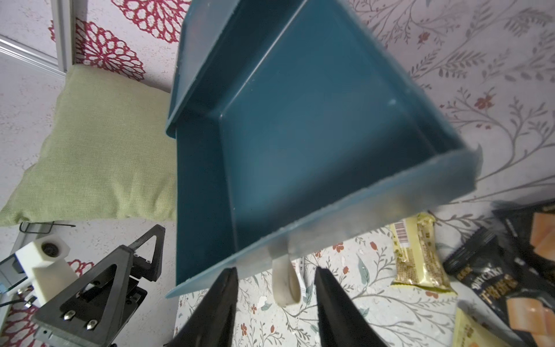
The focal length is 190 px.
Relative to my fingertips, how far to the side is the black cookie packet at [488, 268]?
Right: 174 millimeters
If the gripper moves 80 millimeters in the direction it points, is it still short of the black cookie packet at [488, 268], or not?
No
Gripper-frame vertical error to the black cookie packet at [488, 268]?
Down: 50 millimeters
